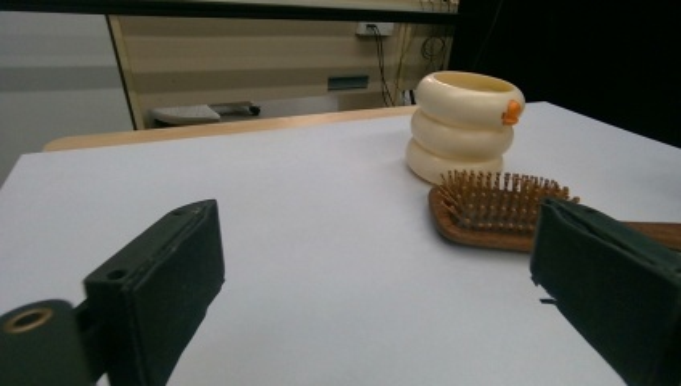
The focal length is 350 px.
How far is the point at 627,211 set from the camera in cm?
34.1

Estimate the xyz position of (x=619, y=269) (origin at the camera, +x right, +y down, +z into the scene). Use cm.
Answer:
(5.3, 1.5, 6.6)

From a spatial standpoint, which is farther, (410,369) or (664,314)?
(410,369)

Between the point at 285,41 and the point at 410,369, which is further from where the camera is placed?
the point at 285,41

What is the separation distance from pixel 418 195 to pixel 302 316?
179 millimetres

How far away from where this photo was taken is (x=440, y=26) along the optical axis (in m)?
1.671

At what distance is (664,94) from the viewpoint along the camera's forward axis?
1106 mm

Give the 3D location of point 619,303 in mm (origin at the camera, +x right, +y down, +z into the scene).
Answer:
(54, 21, 67)

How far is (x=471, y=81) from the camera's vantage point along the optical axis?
0.366 m

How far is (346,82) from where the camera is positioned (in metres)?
1.635

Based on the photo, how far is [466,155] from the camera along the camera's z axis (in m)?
0.326

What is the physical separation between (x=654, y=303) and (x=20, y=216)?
36.8 cm

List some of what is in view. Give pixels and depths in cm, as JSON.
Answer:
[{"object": "brush", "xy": [490, 209], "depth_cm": 27.6}]

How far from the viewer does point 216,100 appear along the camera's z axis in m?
1.430

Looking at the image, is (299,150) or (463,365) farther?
(299,150)

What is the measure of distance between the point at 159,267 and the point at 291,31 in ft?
4.922

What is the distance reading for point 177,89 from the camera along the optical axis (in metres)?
1.340

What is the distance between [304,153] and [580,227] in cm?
34.4
